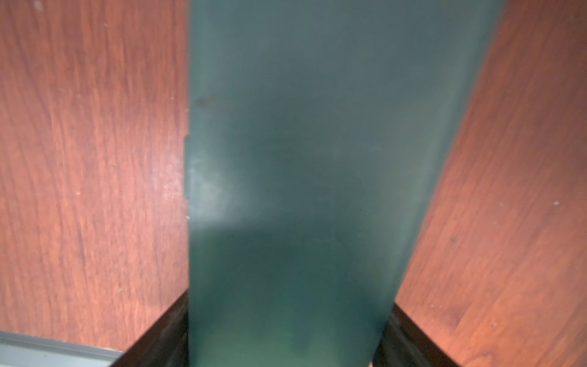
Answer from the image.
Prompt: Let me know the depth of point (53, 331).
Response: 4.2 inches, roughly.

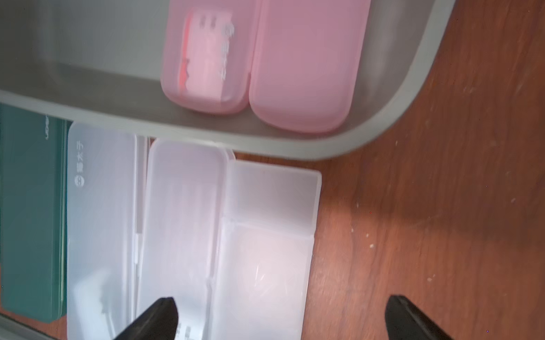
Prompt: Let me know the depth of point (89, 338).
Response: 8.8 inches, roughly.

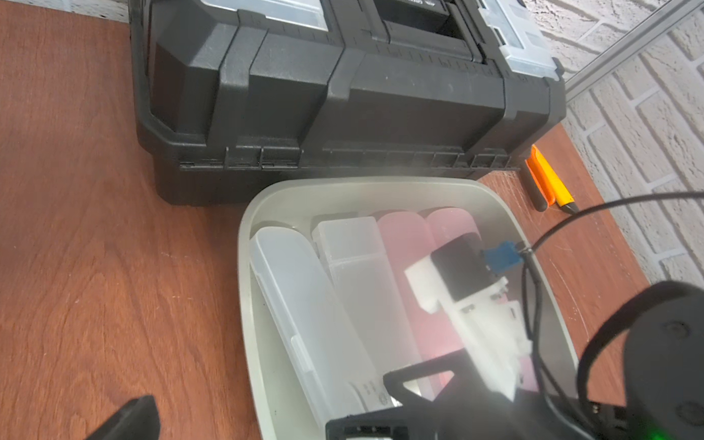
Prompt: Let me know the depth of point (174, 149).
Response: 8.4 inches, roughly.

